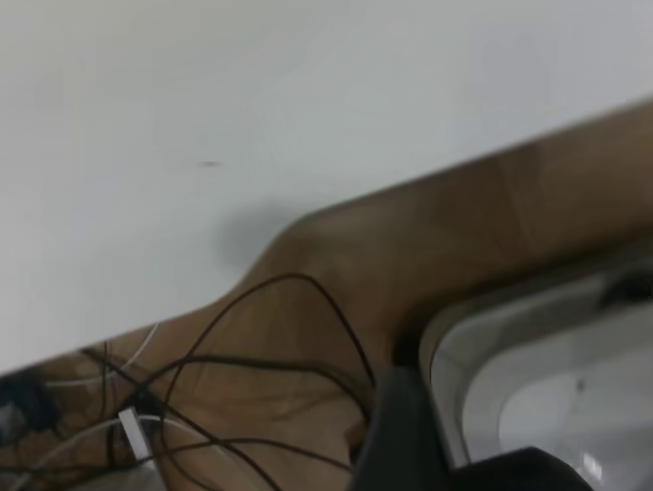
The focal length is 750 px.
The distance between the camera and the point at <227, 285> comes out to 12.1 inches.
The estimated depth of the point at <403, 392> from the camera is 4.5 inches.
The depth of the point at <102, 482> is 42.4 inches.
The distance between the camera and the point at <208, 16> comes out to 12.2 inches.
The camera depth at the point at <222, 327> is 43.7 inches.
